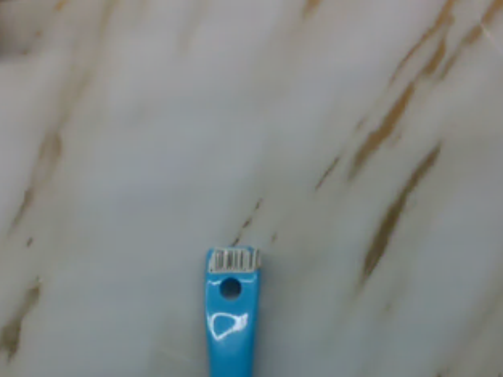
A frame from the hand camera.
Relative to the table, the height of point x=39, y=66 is 0.0 cm.
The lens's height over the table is 31.6 cm.
